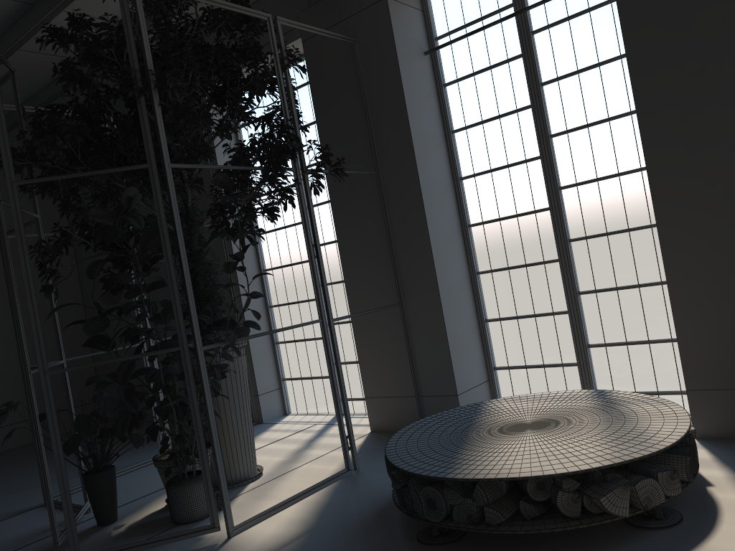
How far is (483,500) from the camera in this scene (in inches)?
117

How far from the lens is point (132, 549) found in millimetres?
3656

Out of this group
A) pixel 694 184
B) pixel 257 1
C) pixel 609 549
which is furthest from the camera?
pixel 257 1

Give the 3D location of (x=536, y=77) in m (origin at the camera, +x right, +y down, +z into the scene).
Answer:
(1.34, -1.57, 5.03)

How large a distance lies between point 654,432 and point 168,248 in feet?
9.32

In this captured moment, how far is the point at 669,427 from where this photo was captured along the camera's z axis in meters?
3.24

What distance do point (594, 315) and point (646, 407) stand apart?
1421 mm

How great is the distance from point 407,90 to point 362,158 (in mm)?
690

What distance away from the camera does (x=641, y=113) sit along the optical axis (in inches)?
160

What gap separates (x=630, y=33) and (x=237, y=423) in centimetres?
386

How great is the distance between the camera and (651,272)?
4.68m

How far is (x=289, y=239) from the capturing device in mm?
6999

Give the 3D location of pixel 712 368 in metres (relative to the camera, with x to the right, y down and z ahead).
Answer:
(2.15, 0.58, 3.97)

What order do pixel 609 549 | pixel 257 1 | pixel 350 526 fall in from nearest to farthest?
pixel 609 549 → pixel 350 526 → pixel 257 1

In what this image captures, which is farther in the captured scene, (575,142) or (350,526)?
(575,142)

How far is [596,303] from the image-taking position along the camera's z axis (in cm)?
496

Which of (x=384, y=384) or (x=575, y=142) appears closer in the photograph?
(x=575, y=142)

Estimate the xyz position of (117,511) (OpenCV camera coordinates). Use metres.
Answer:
(-1.77, 1.67, 4.50)

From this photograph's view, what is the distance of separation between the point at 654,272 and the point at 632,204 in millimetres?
527

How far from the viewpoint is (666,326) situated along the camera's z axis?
4651mm

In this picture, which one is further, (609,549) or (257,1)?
(257,1)

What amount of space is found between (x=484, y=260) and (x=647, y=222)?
54.2 inches

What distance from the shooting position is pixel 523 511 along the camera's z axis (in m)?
2.98
